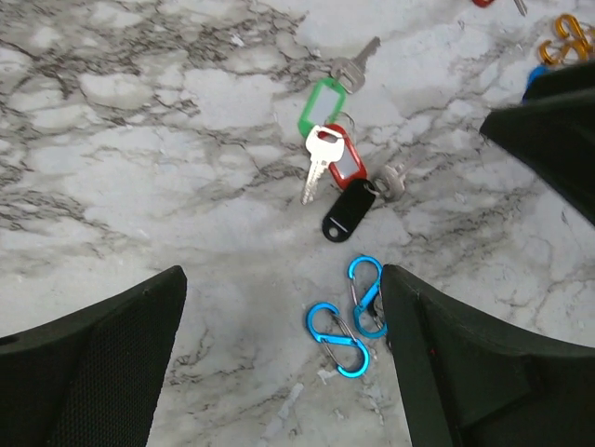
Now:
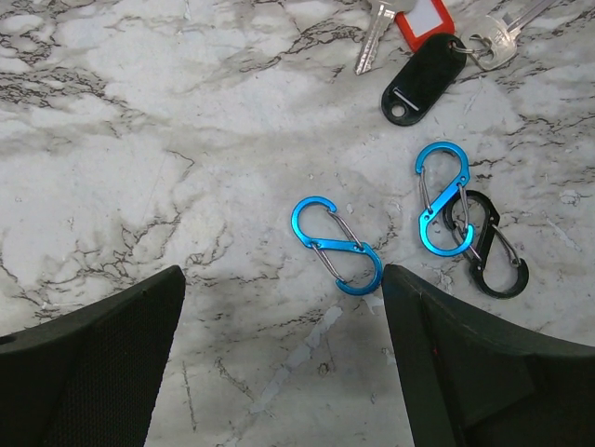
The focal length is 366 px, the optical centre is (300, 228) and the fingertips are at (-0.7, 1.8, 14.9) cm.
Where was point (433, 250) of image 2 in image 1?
[365, 334]
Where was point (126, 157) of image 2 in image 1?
[110, 276]
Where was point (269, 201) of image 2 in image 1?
[242, 306]
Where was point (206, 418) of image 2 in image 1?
out of view
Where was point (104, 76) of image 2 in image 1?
[83, 201]
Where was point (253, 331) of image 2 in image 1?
[235, 414]
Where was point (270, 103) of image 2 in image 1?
[238, 227]
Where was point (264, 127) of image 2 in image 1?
[235, 245]
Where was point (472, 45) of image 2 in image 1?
[378, 185]
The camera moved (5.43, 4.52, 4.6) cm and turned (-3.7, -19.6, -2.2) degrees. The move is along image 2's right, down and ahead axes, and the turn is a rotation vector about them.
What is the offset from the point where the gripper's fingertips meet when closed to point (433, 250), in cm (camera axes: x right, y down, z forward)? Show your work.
Same point in image 1: (365, 334)
Lens distortion: small
Without the rotation = (365, 334) rotated by (3.7, 19.6, 2.2) degrees = (501, 326)
Shift in y = 326 - 250 = 76 px
Pixels from centre = 326 - 228 = 98 px
Depth = (focal length * move down - pixels from centre * move ahead) / shift = (366 * 4.52 - 98 * 4.6) / 76 = (1654.32 - 450.8) / 76 = 1203.52 / 76 = 15.8 cm
Right of the camera = (x - centre x) * depth / focal length = (433 - 300) * 15.8 / 366 = 5.7 cm
Down from the camera = (y - centre y) * depth / focal length = (250 - 228) * 15.8 / 366 = 0.9 cm
From the fingertips = (right, down, depth) - fingertips = (5.7, 0.9, 15.8) - (-0.7, 1.8, 14.9) = (6.4, -0.9, 0.9) cm
Between the fingers? no
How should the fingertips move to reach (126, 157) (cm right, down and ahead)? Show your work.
Same point in image 1: (110, 276)
Lens distortion: small
Without the rotation = (110, 276) rotated by (3.7, 19.6, 2.2) degrees = (249, 244)
Shift in x = 249 - 126 = 123 px
Pixels from centre = 249 - 300 = -51 px
Depth = (focal length * move right - pixels from centre * move ahead) / shift = (366 * 5.43 - (-51) * 4.6) / 123 = (1987.38 - (-234.6)) / 123 = 2221.98 / 123 = 18.1 cm
Right of the camera = (x - centre x) * depth / focal length = (126 - 300) * 18.1 / 366 = -8.6 cm
Down from the camera = (y - centre y) * depth / focal length = (157 - 228) * 18.1 / 366 = -3.5 cm
From the fingertips = (right, down, depth) - fingertips = (-8.6, -3.5, 18.1) - (-0.7, 1.8, 14.9) = (-7.9, -5.3, 3.2) cm
Between the fingers? no
